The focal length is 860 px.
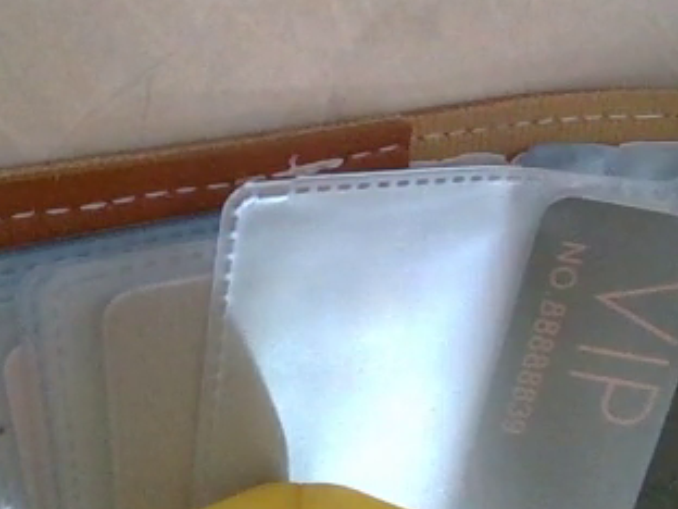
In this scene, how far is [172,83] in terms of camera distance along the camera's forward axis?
2.97 inches

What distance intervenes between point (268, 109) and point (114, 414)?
1.27 inches

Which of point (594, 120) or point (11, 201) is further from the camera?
point (594, 120)

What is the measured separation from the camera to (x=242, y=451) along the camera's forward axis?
89 mm

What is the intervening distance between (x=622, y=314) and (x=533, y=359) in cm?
1.1

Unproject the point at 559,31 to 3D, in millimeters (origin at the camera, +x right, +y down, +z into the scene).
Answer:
(24, -24, 93)

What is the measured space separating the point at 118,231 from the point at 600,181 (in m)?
0.054

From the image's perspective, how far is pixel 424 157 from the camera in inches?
3.54

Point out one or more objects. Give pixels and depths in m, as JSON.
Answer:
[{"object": "dark grey credit card", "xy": [631, 386], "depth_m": 0.096}]

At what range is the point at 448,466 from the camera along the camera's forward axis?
10.5cm

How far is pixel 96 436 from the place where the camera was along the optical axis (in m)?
0.081

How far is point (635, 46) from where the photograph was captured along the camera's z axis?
0.327 feet

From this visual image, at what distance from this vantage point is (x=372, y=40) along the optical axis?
0.083 meters

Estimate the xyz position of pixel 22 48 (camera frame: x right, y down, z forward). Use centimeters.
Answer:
(-2.6, -1.7, 6.8)

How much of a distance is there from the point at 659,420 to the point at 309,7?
5.9 cm

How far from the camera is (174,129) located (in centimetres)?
7.8

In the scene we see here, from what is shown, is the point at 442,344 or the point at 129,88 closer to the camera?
the point at 129,88

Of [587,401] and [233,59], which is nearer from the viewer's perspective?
[233,59]
